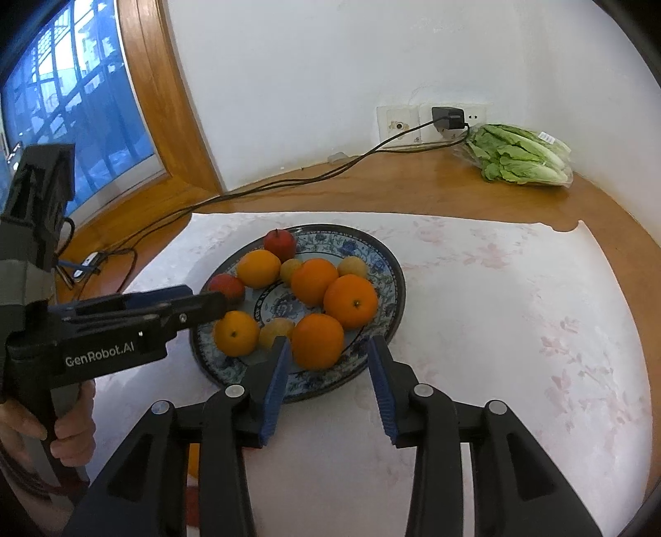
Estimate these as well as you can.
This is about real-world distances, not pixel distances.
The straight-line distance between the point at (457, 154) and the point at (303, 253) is 325 millimetres.
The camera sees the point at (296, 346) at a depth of 148 millimetres.
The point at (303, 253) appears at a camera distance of 242 millimetres.
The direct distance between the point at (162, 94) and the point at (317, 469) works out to 555 millimetres.
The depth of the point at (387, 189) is 340 millimetres.
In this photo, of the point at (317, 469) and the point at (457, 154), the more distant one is the point at (457, 154).
